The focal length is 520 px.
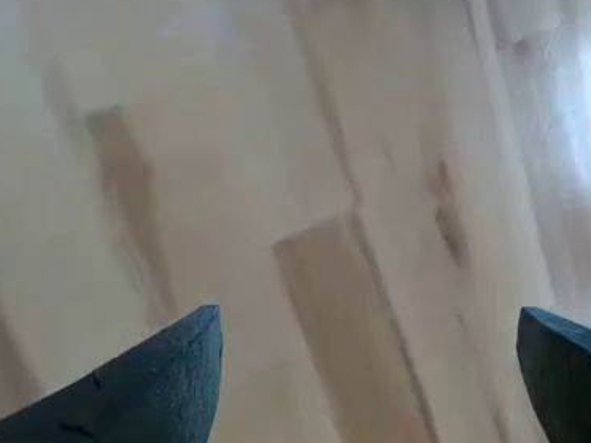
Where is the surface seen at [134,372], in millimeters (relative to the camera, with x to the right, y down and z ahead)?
(-23, 22, 76)

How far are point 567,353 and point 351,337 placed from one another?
0.134m

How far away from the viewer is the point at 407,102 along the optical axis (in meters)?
0.219

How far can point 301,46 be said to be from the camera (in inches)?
7.87

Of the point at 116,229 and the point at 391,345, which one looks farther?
the point at 391,345

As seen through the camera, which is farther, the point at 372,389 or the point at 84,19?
the point at 372,389

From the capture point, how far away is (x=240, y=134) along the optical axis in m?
0.193

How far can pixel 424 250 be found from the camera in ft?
0.740

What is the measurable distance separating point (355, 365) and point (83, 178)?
0.417 feet

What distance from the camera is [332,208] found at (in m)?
0.208

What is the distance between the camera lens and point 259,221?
0.197 m

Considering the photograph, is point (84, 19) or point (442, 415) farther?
point (442, 415)

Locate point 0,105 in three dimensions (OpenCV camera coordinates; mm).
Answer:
(-89, -35, 164)

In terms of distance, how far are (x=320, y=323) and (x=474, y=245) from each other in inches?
3.31

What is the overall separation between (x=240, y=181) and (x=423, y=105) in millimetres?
88

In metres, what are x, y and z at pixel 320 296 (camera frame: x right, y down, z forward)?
(0.010, 0.030, 0.207)

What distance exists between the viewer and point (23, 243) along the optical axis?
0.550 feet

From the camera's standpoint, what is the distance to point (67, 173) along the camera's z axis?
0.172 meters

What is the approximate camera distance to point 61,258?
0.564 feet

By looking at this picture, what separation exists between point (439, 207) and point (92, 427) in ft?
0.626
